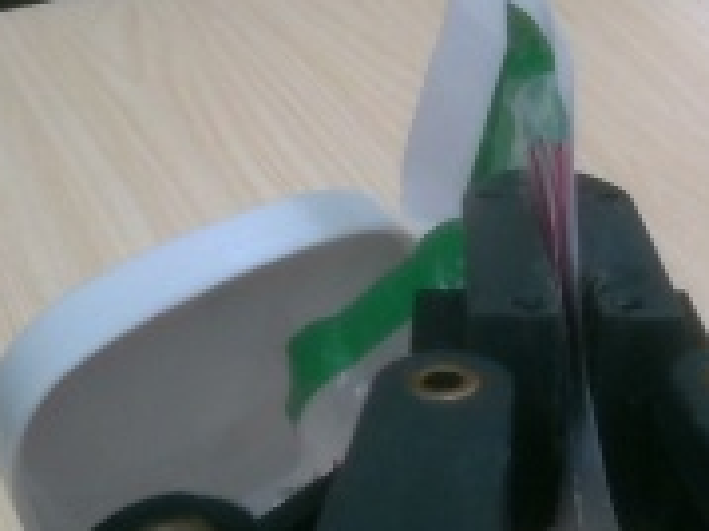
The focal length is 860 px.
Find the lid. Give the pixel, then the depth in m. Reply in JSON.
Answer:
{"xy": [192, 342], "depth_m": 0.132}

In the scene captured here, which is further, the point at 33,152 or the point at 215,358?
the point at 33,152

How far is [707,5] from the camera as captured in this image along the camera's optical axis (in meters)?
0.509

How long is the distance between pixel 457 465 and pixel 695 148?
1.317 ft

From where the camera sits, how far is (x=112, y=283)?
0.412 ft

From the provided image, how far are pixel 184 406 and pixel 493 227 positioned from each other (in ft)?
0.229

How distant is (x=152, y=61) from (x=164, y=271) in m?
0.338

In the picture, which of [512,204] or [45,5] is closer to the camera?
[512,204]

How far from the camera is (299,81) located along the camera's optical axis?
0.436m

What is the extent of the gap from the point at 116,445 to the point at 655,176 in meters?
0.330

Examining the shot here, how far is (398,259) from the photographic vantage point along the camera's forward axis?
141mm

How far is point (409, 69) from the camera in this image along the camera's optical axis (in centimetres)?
44.8

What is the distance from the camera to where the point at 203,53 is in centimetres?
44.6

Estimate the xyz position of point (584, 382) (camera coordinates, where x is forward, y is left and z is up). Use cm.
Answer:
(7.9, -2.1, -1.1)

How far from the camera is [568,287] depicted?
85 mm

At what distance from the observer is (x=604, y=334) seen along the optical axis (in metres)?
0.077

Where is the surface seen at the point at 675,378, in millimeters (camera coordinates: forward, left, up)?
(68, -26, -9)

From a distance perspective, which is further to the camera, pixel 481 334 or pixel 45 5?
pixel 45 5
